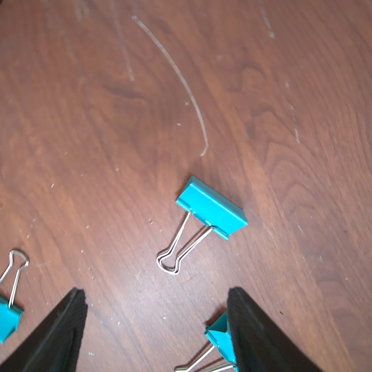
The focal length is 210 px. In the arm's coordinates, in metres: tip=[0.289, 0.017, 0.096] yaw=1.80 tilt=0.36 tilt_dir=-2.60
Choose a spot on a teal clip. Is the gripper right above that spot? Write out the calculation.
Teal clip: at (211, 209)
Going straight down, the gripper lands at: (171, 232)
Error right in the picture ≈ 0.032 m
Error up in the picture ≈ 0.023 m
Picture right, in the arm's axes = (cos(yaw), sin(yaw)) = (cos(1.80), sin(1.80)) = (-0.227, 0.974)
Picture up, in the arm's axes = (-sin(yaw), cos(yaw)) = (-0.974, -0.227)
Move = error right · picture right + error up · picture up = 0.032 · (-0.227, 0.974) + 0.023 · (-0.974, -0.227) = (-0.030, 0.026) m
Target = tip + move = (0.289, 0.017) + (-0.030, 0.026) = (0.259, 0.043) m
Length of the move = √((-0.030)² + 0.026²) = 0.040 m
Lined up (within 0.02 m)? 0.040 ≥ 0.02, so no
